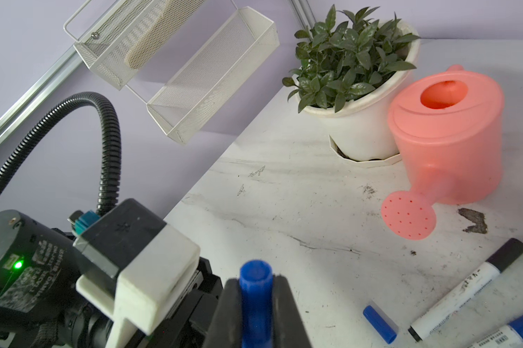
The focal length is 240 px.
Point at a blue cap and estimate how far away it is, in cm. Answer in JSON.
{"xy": [254, 271], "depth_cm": 8.3}
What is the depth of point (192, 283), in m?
0.17
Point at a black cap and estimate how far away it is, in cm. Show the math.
Location: (510, 251)
Edge pixels: (494, 266), (521, 241)
Size in pixels = √((521 - 494)² + (266 - 241)²) = 37 px
Real size ≈ 3.4 cm
Depth = focal length × real size / size in pixels = 240 × 3.4 / 37 = 22.1 cm
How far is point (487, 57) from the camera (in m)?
0.37
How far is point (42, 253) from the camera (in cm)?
14.6
